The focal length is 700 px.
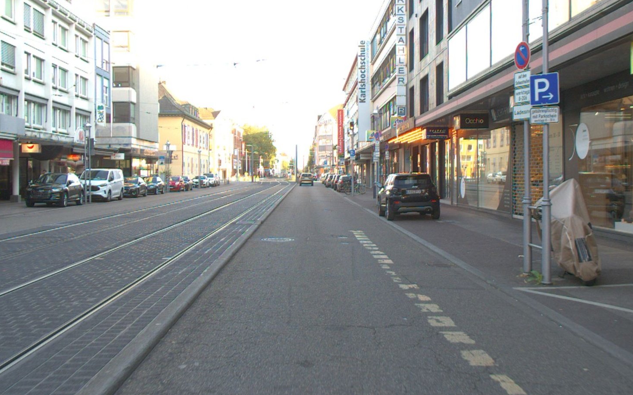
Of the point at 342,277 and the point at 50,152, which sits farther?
the point at 50,152

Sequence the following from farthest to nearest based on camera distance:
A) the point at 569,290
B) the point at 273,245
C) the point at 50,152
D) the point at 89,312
the point at 50,152, the point at 273,245, the point at 569,290, the point at 89,312

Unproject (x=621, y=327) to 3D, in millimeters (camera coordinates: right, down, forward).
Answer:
(3057, 1239, 7050)

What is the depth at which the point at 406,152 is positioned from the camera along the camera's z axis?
160ft

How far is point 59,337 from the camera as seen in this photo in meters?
6.34

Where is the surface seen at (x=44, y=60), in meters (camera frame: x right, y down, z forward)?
(-17.33, -8.34, 44.34)

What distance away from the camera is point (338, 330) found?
694 centimetres

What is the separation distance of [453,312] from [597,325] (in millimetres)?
1526

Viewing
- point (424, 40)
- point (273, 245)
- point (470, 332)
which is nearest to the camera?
point (470, 332)

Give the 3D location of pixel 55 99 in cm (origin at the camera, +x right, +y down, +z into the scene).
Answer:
(-1730, -621, 4616)

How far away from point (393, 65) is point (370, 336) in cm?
4811

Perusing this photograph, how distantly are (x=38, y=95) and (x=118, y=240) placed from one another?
31.6 metres

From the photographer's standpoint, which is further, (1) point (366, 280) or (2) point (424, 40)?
(2) point (424, 40)

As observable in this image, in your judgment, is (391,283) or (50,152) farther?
(50,152)

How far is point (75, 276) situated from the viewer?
10.0 metres

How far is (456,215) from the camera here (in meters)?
24.4

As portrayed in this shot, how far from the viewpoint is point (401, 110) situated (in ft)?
151

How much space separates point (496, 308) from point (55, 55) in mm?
43903

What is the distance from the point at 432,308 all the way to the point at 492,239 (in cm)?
855

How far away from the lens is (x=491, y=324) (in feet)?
24.1

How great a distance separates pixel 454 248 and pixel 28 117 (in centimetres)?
3472

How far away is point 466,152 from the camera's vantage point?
103 feet

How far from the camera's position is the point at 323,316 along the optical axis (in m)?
7.60
